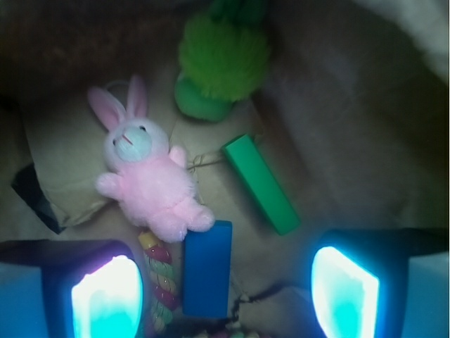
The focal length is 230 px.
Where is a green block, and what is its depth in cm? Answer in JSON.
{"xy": [261, 183], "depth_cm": 13.8}
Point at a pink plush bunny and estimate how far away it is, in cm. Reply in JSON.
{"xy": [151, 177], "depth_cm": 12.7}
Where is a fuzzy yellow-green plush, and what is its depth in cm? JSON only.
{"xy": [221, 59], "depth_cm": 11.7}
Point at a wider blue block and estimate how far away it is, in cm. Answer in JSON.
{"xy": [207, 267], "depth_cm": 15.7}
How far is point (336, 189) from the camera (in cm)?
16.0
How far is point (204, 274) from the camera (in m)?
0.156
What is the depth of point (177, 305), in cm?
16.0
